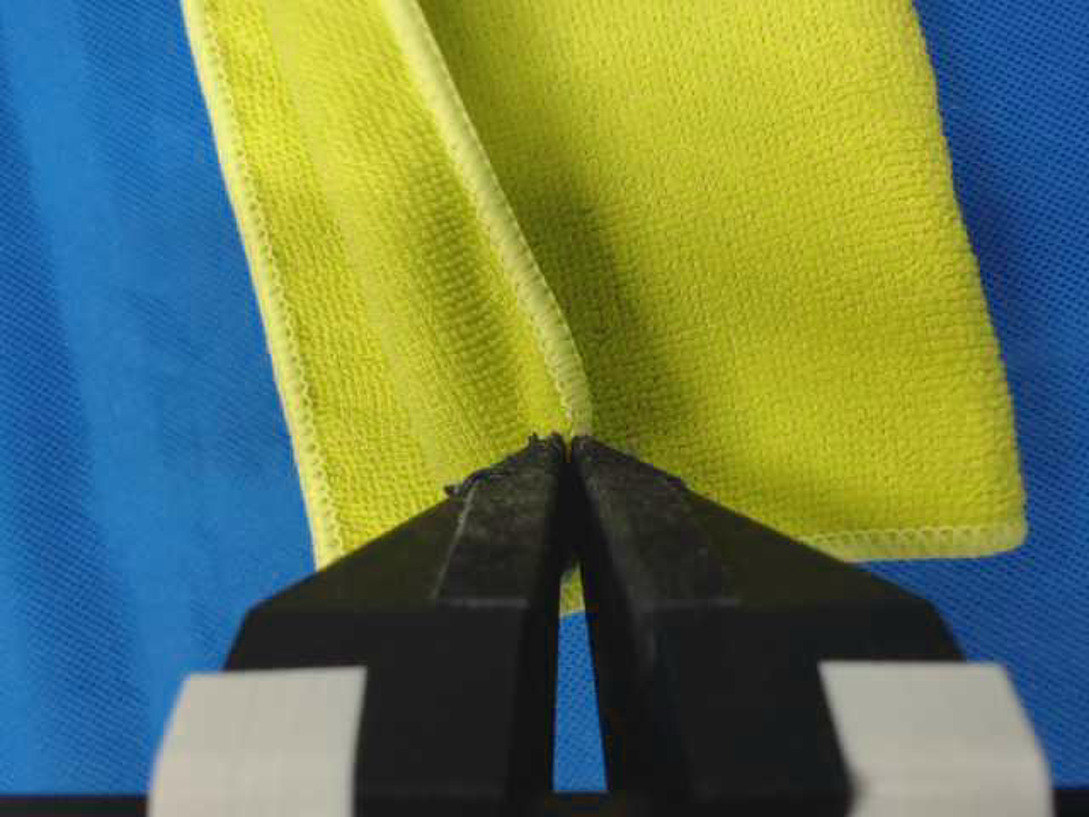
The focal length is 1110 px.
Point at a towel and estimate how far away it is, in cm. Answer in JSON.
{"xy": [655, 225], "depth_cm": 19.0}
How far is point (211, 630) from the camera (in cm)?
21.8
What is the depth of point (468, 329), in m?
0.179
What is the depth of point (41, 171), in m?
0.227
